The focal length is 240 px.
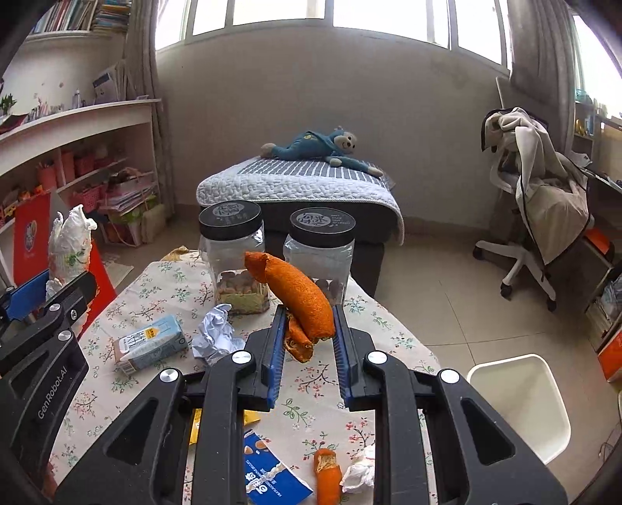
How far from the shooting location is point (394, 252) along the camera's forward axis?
1.06 m

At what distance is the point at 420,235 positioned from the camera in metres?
1.23

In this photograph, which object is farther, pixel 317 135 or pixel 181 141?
pixel 181 141

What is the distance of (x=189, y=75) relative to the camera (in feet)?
2.87

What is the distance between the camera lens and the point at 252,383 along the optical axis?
0.07 meters

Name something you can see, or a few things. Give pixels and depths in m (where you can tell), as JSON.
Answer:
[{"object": "white wad", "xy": [360, 472]}, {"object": "floral-cloth table", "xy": [362, 322], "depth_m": 0.372}, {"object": "blue packet", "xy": [268, 476]}, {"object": "milk carton", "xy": [150, 343], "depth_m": 0.261}]

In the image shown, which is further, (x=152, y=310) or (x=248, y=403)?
(x=152, y=310)

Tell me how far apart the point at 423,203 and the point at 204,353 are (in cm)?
122.6

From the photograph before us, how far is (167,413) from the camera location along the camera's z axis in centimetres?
4.6

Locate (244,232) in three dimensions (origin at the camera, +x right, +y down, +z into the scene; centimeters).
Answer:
(-8.7, -2.8, 30.2)

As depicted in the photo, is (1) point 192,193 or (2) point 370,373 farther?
(1) point 192,193

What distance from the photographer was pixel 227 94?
94.1cm

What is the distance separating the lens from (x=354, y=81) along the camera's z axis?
2.896 feet

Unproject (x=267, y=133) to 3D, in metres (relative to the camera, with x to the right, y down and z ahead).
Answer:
(-0.214, -0.588, 1.048)

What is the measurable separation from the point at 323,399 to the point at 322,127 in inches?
42.79

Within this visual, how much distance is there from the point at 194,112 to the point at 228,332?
120.2 centimetres

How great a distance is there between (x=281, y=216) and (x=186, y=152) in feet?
3.01

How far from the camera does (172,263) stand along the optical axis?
0.46m
